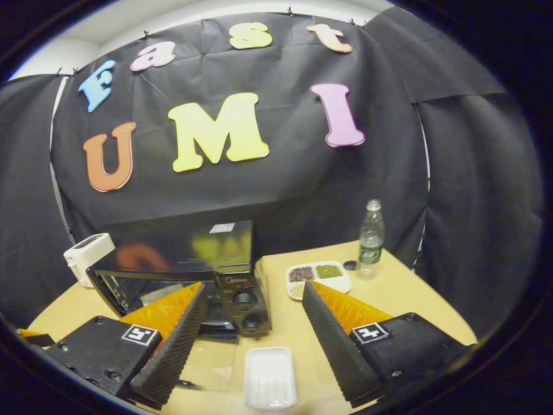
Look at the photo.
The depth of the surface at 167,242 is three hundred sixty-seven millimetres.
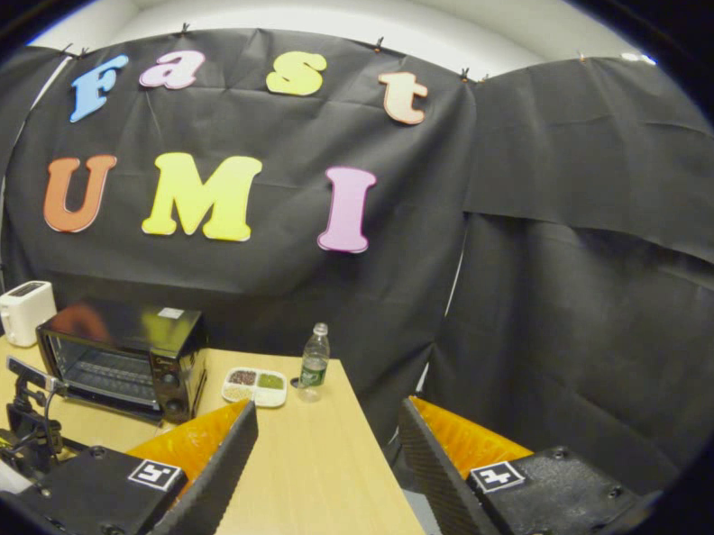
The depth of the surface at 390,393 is one thousand two millimetres.
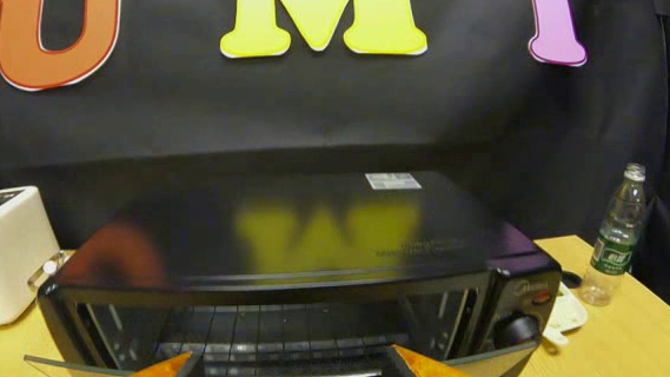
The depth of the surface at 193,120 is five hundred twenty-three millimetres.
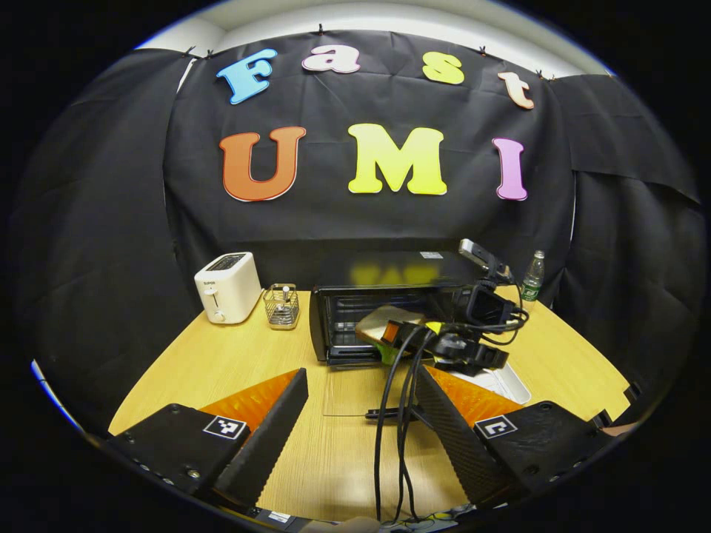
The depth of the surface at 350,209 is seven hundred fifteen millimetres.
